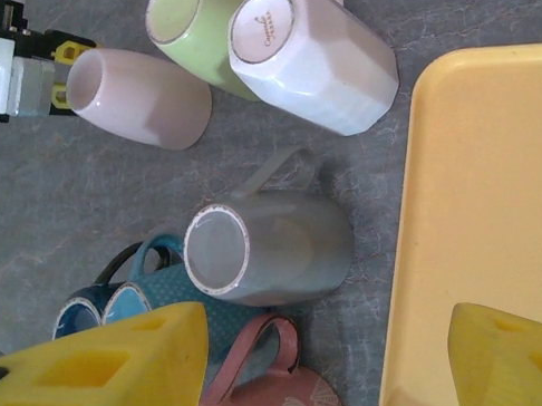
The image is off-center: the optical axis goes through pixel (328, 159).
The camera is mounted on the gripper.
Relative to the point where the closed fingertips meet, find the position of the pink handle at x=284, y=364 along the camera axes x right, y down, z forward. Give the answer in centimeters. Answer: (-3.1, 11.2, 21.8)
